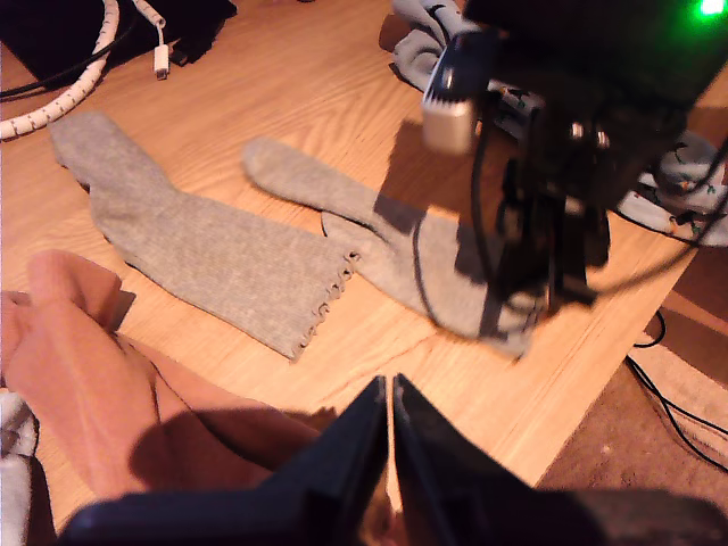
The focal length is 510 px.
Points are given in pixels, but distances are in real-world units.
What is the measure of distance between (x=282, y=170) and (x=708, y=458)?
116.5 cm

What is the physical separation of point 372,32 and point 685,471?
1093 millimetres

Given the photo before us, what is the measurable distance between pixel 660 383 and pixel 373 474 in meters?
1.280

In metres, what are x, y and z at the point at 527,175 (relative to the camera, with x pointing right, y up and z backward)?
(0.081, 0.054, -0.269)

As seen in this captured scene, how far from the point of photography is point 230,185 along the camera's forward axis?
374 mm

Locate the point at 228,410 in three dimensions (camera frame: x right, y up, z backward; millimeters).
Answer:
(-79, -72, -283)

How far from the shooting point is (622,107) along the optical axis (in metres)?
0.223

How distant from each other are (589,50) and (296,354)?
21.5cm

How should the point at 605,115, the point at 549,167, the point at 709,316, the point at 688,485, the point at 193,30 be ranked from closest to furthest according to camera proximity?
1. the point at 605,115
2. the point at 549,167
3. the point at 193,30
4. the point at 688,485
5. the point at 709,316

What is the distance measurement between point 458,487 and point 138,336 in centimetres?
27.5

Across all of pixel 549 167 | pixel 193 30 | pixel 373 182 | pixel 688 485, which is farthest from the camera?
pixel 688 485

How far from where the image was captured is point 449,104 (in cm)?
23.9

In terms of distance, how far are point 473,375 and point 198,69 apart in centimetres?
33.6

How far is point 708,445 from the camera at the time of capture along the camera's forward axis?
1117 millimetres

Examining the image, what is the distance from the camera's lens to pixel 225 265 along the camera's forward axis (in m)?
0.330

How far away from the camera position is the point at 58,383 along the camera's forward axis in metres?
0.249

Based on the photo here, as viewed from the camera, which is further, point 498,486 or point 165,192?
point 165,192

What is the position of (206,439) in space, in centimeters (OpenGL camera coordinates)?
(-8.3, -8.0, -25.9)

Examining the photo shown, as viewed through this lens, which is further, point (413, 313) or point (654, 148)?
point (413, 313)

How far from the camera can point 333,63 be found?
1.501 ft

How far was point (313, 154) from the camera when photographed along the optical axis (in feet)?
1.306

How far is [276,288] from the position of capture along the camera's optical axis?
0.329 metres

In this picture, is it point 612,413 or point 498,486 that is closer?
point 498,486
